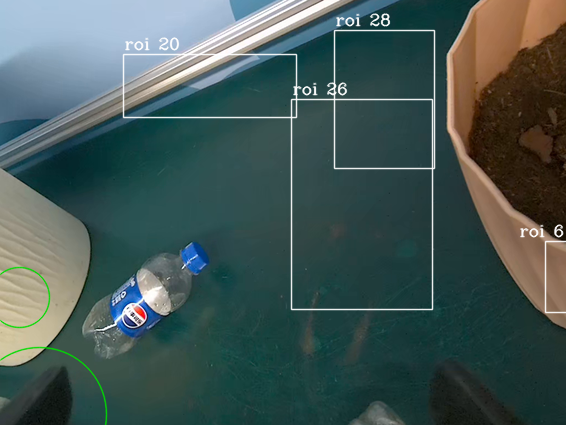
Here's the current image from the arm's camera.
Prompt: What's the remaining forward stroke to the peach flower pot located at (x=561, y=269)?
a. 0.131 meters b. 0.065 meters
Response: b

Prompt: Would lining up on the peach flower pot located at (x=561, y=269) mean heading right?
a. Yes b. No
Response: a

